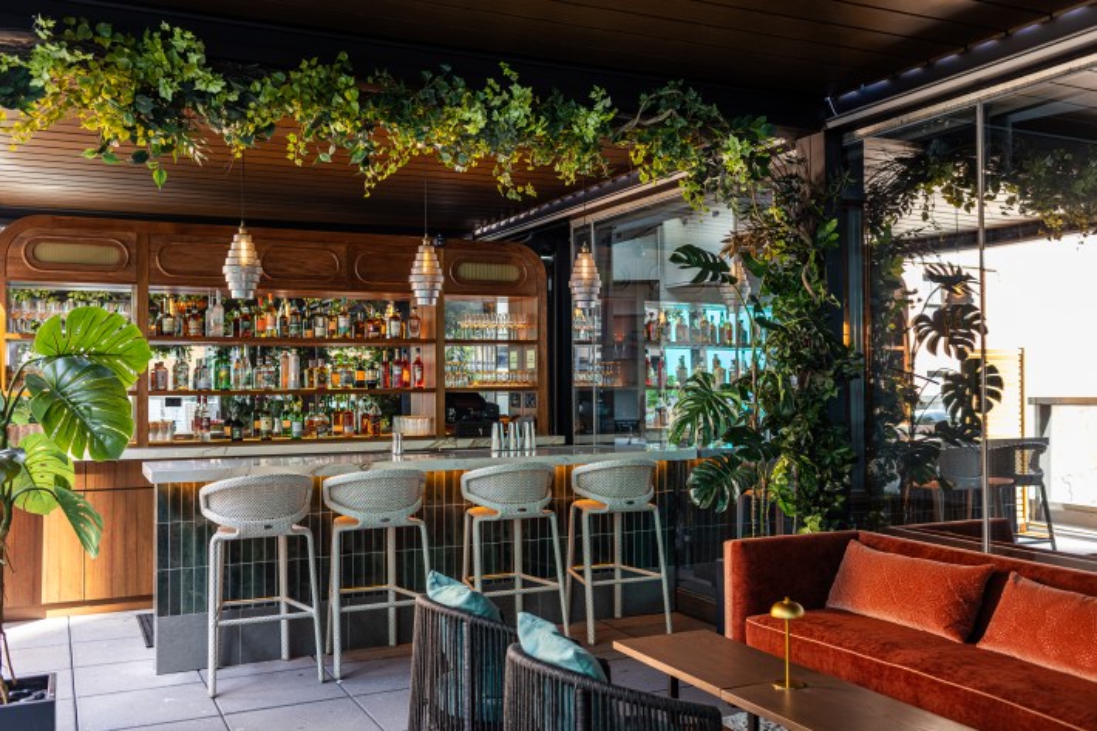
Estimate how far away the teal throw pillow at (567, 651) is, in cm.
265.8
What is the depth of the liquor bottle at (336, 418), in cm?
896.9
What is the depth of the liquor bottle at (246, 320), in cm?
865.6
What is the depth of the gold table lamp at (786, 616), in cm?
328.9
